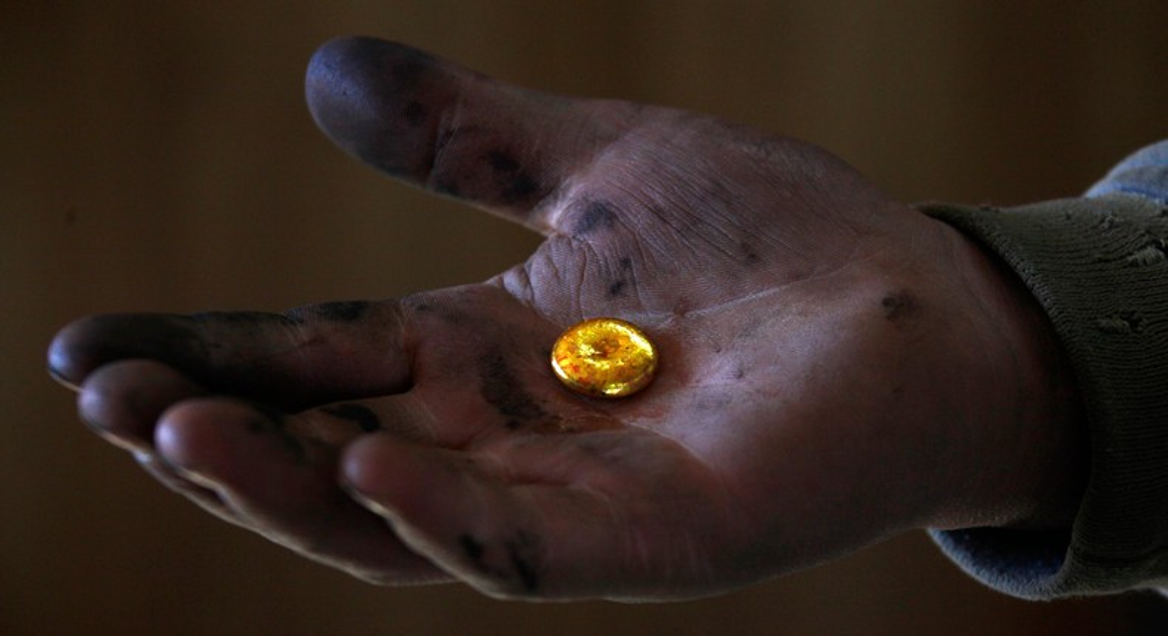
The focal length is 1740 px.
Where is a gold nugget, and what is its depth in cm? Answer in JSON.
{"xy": [605, 358], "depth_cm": 33.3}
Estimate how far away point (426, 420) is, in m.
0.317
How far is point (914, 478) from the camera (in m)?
0.318
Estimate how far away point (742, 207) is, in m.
0.357
